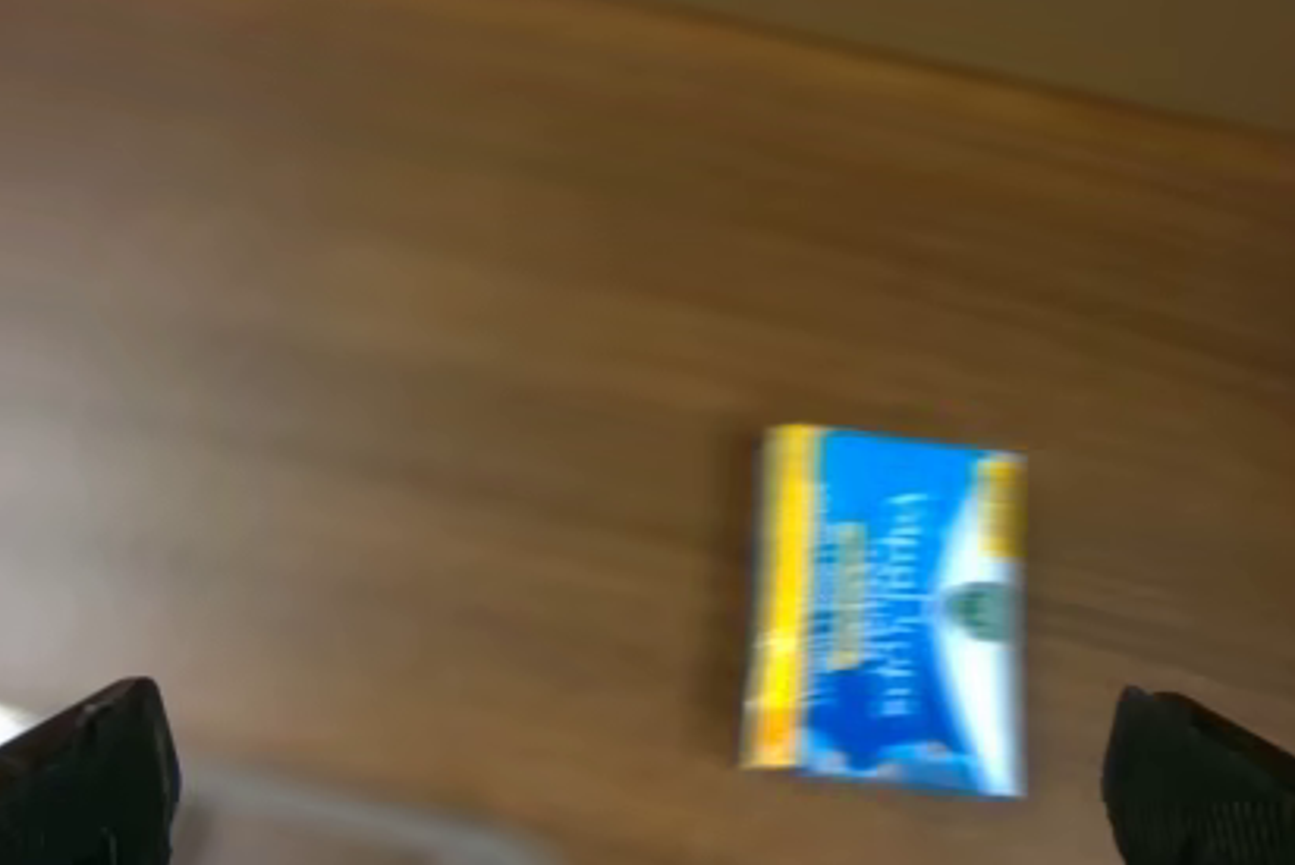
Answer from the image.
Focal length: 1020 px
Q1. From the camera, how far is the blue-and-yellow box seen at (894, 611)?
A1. Looks like 33.3 centimeters.

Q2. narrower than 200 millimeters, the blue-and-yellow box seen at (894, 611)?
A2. Yes.

